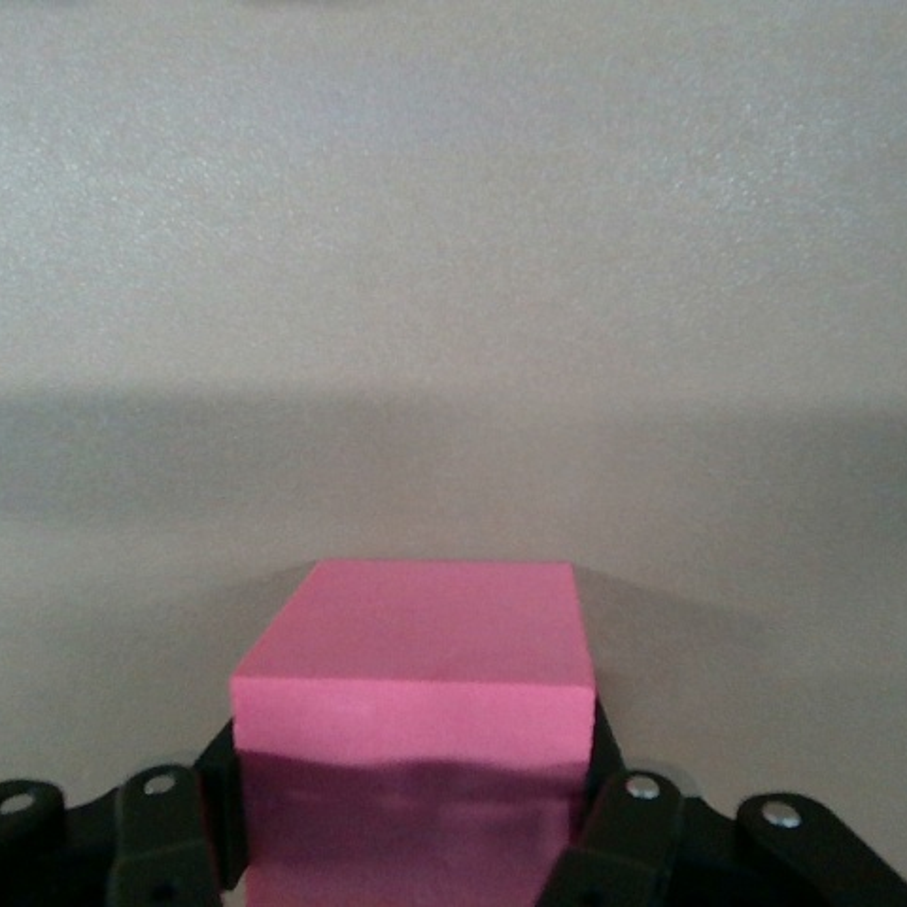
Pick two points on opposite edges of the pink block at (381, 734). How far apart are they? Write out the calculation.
Physical size ≈ 5.8 cm
Edge pixels: (235, 734), (590, 734)
Apparent size = 590 − 235 = 355 px
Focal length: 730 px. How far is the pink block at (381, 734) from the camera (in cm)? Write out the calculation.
Depth = focal length × physical size ÷ apparent size = 730 × 5.8 ÷ 355 = 11.9 cm
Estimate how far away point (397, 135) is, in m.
0.15
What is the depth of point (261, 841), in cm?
12.4
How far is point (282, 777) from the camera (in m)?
0.12
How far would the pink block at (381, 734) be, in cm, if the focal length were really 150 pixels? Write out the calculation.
Depth = focal length × physical size ÷ apparent size = 150 × 5.8 ÷ 355 = 2.5 cm
